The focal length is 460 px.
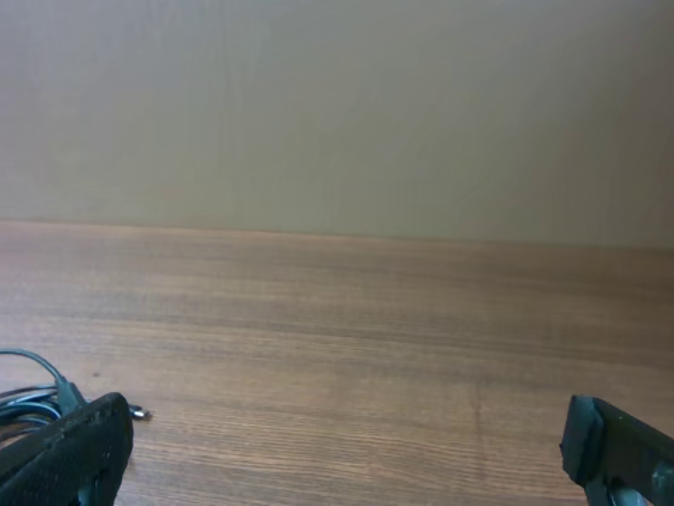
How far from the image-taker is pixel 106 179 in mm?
654

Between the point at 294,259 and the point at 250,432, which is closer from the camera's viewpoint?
the point at 250,432

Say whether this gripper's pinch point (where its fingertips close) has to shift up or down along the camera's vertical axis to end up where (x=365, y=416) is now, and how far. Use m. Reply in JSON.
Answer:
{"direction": "down", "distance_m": 0.088}

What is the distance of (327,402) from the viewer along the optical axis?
354 mm

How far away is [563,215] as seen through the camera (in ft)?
1.917

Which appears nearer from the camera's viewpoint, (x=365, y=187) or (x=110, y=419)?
(x=110, y=419)

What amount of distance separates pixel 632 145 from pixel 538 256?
0.173 metres

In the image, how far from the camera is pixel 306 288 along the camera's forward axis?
0.510 metres

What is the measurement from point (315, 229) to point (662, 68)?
0.460 metres

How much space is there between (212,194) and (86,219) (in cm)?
20.6

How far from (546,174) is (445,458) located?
40.1cm

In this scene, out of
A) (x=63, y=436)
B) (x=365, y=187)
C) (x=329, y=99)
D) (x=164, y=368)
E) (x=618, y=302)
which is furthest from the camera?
(x=365, y=187)

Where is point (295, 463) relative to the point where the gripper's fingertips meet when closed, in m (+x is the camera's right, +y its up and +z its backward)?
(-0.031, -0.106, -0.210)

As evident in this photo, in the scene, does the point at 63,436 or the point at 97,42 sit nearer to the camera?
the point at 63,436

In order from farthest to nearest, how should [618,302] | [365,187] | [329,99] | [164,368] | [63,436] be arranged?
[365,187] → [329,99] → [618,302] → [164,368] → [63,436]

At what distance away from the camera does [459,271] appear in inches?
21.19

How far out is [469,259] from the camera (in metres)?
0.568

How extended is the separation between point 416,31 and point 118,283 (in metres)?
0.445

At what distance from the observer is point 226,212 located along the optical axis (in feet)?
2.137

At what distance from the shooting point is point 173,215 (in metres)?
0.664

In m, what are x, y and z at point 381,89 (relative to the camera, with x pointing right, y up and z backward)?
(0.054, 0.198, -0.549)

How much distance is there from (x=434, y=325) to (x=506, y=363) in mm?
78

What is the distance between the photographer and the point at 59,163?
0.653 meters

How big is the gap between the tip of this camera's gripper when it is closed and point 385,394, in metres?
0.279

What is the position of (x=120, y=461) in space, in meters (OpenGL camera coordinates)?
(-0.043, -0.042, -0.092)

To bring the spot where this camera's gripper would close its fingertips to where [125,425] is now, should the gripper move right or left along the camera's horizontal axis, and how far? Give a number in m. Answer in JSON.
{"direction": "left", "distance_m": 0.047}

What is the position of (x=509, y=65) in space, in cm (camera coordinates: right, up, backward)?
(20.0, 21.7, -51.6)
